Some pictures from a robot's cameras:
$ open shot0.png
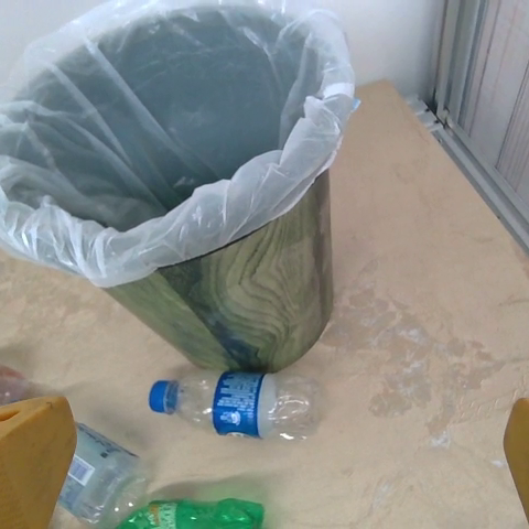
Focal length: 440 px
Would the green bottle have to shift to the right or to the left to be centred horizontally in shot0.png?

right

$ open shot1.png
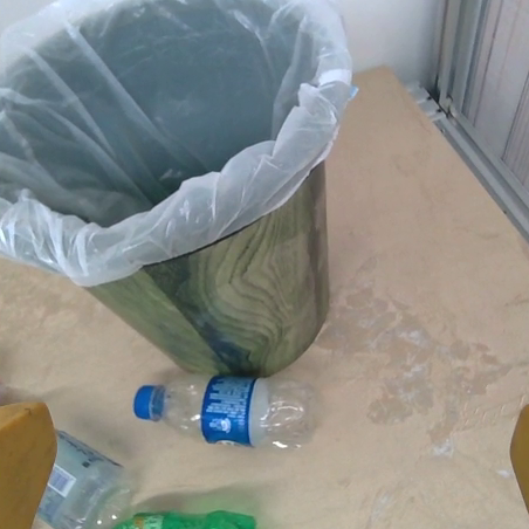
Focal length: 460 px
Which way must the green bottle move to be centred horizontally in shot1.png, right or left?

right

